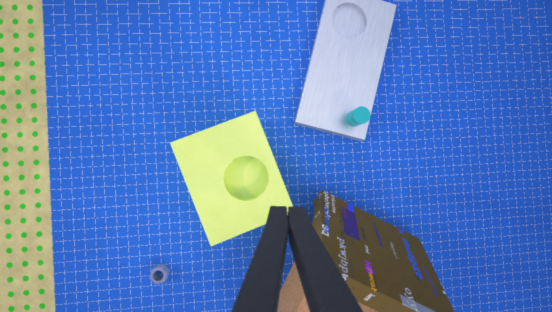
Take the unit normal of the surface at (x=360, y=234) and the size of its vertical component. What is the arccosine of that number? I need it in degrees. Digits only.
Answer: 60
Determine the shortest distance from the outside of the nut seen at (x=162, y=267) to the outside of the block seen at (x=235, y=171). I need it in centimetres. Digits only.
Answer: 5.8
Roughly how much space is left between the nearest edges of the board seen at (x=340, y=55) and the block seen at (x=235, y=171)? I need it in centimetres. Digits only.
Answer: 3.1
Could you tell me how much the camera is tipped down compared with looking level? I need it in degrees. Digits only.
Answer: 86
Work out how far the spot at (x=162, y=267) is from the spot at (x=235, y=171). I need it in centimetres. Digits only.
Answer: 11.3
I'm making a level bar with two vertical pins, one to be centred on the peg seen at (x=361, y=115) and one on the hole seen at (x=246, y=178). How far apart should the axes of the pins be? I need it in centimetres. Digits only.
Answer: 10.4
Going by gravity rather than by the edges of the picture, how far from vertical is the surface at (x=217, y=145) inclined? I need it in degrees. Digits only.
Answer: 90
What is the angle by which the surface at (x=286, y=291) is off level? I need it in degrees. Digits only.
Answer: 90
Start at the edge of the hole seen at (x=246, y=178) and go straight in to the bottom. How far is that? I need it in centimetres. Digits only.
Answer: 0.8
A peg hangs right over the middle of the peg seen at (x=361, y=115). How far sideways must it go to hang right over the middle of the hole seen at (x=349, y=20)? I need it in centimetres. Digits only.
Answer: 8.8
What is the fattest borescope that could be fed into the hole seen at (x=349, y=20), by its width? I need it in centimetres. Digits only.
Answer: 3.2
